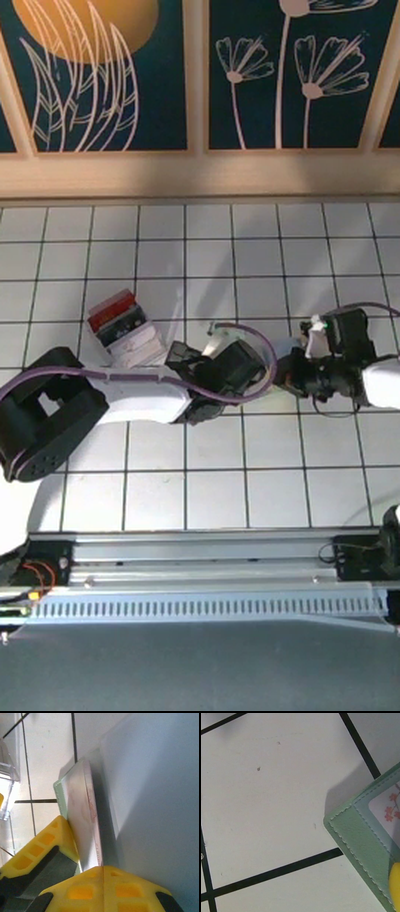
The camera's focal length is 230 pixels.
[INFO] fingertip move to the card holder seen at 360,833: 4.0 cm to the right, then 0.7 cm up, then 1.8 cm forward.
